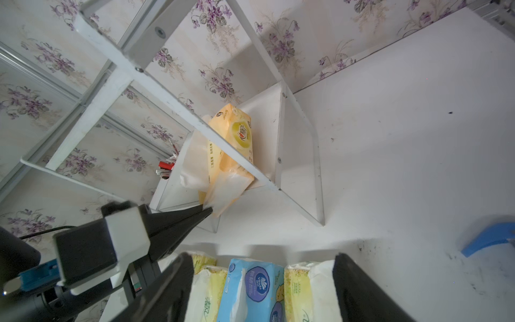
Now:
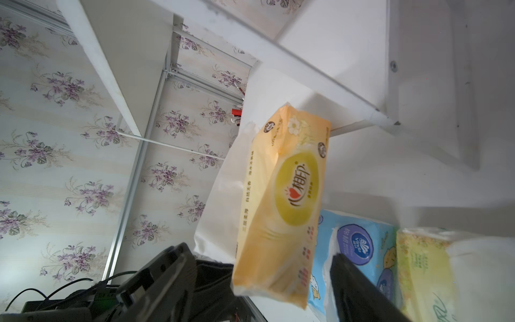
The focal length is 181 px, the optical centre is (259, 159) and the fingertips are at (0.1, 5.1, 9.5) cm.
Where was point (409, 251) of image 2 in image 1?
[291, 282]
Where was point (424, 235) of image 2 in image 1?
[299, 268]
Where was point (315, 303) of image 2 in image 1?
out of view
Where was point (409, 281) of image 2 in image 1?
[290, 305]
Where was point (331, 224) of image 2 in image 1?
[241, 270]
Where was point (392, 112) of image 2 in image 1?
[278, 183]
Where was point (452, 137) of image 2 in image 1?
[313, 205]
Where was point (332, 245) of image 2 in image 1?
[240, 287]
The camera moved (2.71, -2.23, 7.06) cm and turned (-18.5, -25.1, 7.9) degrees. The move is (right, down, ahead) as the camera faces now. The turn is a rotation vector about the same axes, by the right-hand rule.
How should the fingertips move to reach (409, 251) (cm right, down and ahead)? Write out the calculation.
In image 1: (291, 282)
Lens distortion: small, but non-square pixels can throw off triangulation
Depth ≈ 19.0 cm
Right of the camera ≈ 15.9 cm
Down from the camera ≈ 9.1 cm
From the fingertips = (right, down, depth) - fingertips = (15.9, 9.1, 19.0) - (0.1, 5.1, 9.5) = (15.8, 4.0, 9.5) cm
Would closing now pinch that exact spot? no
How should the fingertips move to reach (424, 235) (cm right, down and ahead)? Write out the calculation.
In image 1: (299, 268)
Lens distortion: small, but non-square pixels can throw off triangulation
Depth ≈ 18.2 cm
Right of the camera ≈ 16.7 cm
Down from the camera ≈ 7.2 cm
From the fingertips = (right, down, depth) - fingertips = (16.7, 7.2, 18.2) - (0.1, 5.1, 9.5) = (16.6, 2.1, 8.7) cm
Would closing now pinch that exact spot? no
